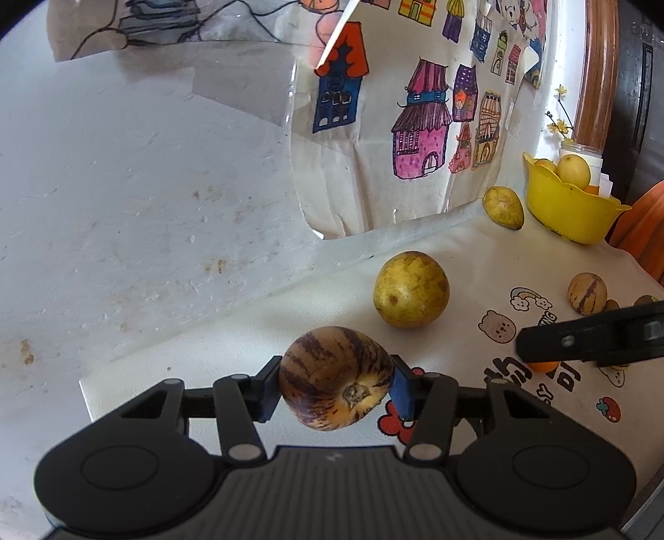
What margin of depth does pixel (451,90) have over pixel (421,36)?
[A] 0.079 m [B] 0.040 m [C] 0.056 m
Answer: C
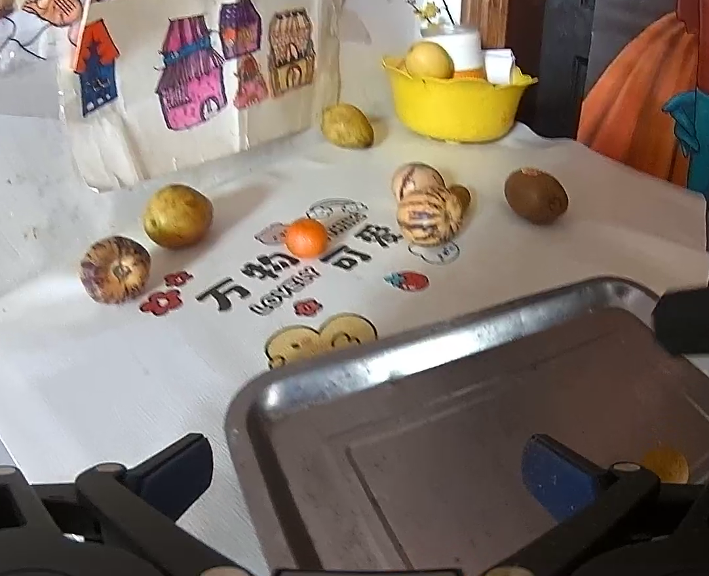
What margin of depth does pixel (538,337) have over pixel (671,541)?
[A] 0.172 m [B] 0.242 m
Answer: B
